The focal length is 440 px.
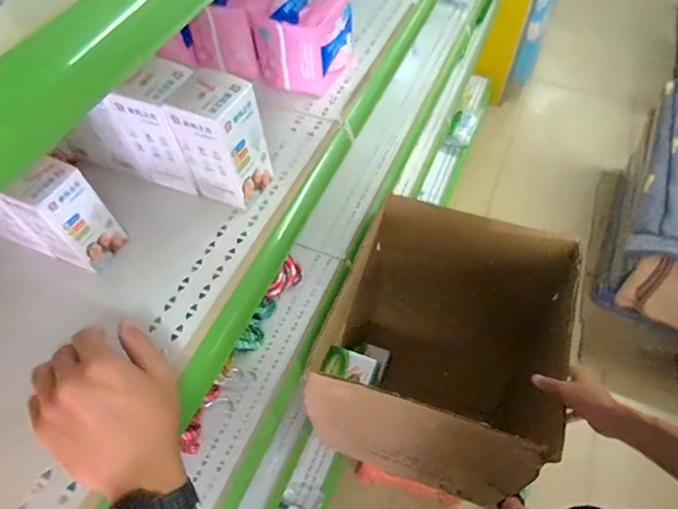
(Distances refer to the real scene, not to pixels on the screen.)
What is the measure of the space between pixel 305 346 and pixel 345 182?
39.7cm

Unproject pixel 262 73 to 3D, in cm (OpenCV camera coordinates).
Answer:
(-10.0, -24.5, 63.5)

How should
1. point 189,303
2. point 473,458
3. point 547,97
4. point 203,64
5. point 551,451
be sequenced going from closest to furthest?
point 189,303 < point 551,451 < point 203,64 < point 473,458 < point 547,97

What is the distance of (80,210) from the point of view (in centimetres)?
43.4

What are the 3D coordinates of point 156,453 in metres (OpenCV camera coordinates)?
(-0.136, 0.152, 0.332)

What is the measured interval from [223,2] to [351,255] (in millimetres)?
456

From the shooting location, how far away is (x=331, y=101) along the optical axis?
2.069 feet

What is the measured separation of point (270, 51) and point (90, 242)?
33.2 centimetres

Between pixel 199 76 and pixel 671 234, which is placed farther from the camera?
pixel 671 234

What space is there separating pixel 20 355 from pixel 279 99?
0.420m

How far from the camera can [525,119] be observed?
2.329 meters

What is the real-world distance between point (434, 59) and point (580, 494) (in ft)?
5.138

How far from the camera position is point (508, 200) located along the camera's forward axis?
2444mm

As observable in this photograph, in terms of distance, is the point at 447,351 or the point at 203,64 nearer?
the point at 203,64

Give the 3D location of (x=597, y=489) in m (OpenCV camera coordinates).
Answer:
(0.955, 0.867, 1.486)

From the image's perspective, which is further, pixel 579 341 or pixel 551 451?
pixel 579 341

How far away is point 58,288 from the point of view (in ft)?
1.794

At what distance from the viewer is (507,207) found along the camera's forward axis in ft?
8.048

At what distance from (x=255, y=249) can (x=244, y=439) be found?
13.94 inches

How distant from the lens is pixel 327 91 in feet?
2.068

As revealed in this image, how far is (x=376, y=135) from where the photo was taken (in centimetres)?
106.9

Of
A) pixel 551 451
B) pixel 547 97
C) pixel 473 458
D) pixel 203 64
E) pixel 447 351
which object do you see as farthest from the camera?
pixel 547 97

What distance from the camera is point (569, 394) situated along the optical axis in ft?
1.957
